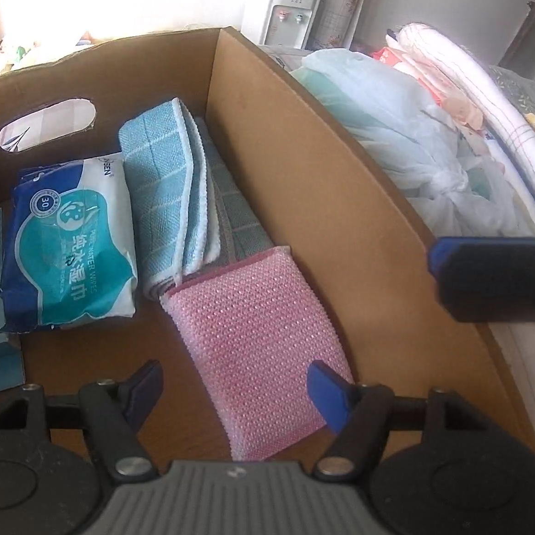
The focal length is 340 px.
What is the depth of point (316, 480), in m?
0.059
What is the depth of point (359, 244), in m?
0.165
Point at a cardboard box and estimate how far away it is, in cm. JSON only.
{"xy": [317, 192], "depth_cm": 18.0}
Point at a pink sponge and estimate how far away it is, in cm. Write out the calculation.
Location: (250, 322)
Endpoints: (225, 267), (303, 437)
Span in pixels = sqrt((303 - 225)**2 + (437 - 267)**2) = 187 px
Actual span ~ 10.8 cm
Distance from the camera = focal length * actual span / span in pixels = 340 * 10.8 / 187 = 19.6 cm
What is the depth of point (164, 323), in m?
0.224
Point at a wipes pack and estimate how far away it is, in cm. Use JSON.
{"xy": [70, 268], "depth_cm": 18.1}
